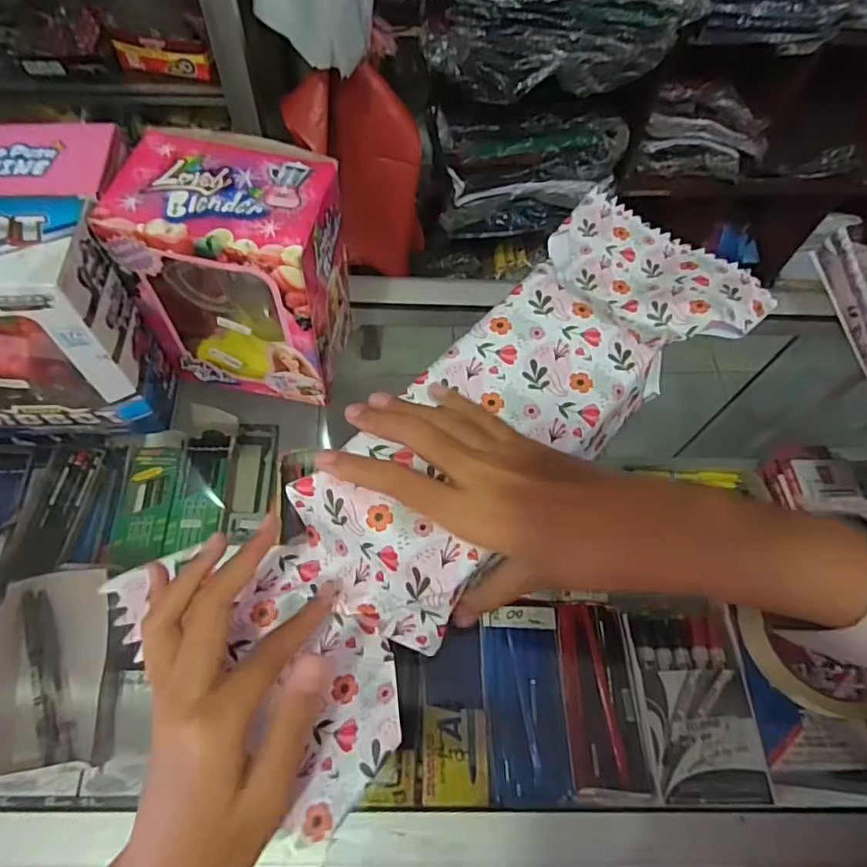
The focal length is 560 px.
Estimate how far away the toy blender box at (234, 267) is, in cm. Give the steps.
Edge pixels: (218, 133), (218, 384)
Real span ≈ 15.5 cm
Apparent span = 384 − 133 = 251 px
Distance from the camera = focal length × real span / apparent span = 560 × 15.5 / 251 = 34.6 cm
